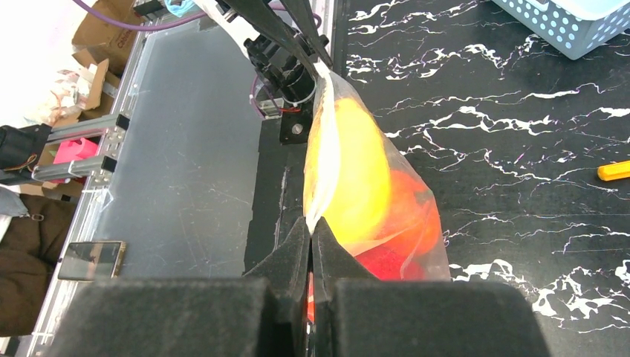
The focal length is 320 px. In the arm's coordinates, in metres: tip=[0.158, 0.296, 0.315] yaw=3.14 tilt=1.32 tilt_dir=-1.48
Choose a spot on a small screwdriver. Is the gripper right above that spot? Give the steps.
Small screwdriver: at (615, 171)
Going straight down, the gripper lands at: (398, 288)
Error right in the image ≈ 0.248 m
Error up in the image ≈ 0.105 m
Image right, in the arm's axes = (cos(yaw), sin(yaw)) = (cos(3.14), sin(3.14)) = (-1.000, 0.002)
Image up, in the arm's axes = (-sin(yaw), cos(yaw)) = (-0.002, -1.000)
Move = error right × image right + error up × image up = 0.248 × (-1.000, 0.002) + 0.105 × (-0.002, -1.000) = (-0.248, -0.105) m
Goal = tip + move = (0.158, 0.296) + (-0.248, -0.105) = (-0.090, 0.191) m
Distance to move = √((-0.248)² + (-0.105)²) = 0.269 m
Lined up (within 0.02 m)? 0.269 ≥ 0.02, so no
